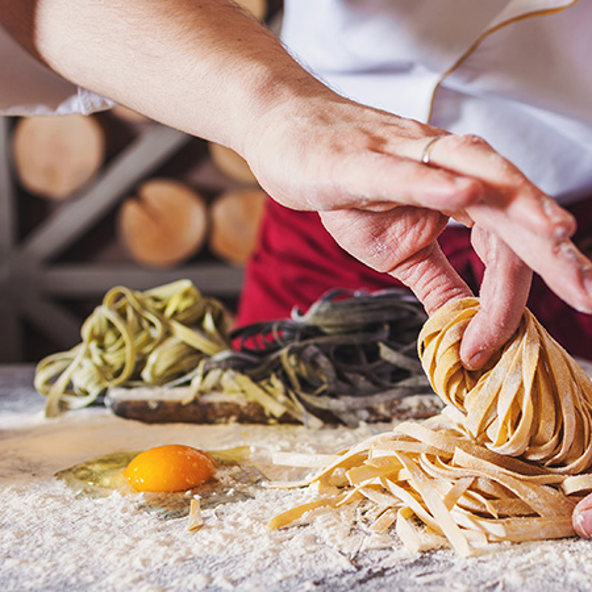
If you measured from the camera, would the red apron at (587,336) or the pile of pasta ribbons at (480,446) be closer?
The pile of pasta ribbons
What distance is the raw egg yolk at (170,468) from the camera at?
22.4 in
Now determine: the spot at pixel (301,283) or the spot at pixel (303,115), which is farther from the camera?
The spot at pixel (301,283)
